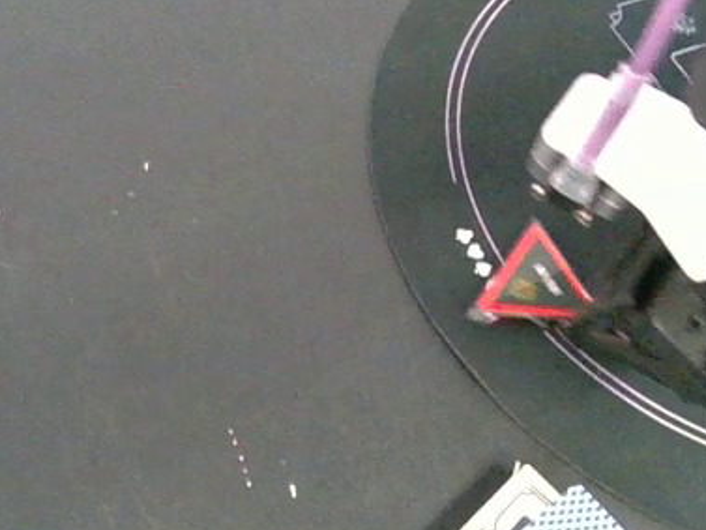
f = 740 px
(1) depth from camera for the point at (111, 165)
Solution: 41.7 centimetres or so.
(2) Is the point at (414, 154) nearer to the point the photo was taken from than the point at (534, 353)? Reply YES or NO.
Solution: NO
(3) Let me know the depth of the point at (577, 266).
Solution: Estimated at 39.2 centimetres.
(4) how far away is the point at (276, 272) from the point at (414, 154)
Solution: Roughly 10.9 centimetres in a straight line.
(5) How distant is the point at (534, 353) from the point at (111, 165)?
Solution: It comes to 25.2 centimetres.
